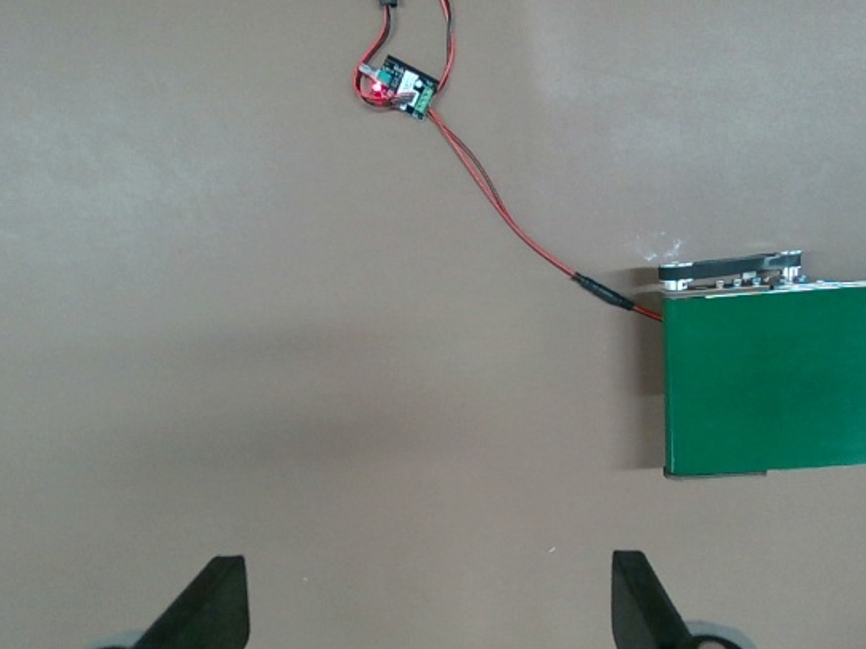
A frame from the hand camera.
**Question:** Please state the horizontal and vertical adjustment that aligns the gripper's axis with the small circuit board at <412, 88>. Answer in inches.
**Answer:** left: 1.6 and up: 9.3

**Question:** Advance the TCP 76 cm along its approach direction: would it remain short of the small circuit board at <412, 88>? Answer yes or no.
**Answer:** No

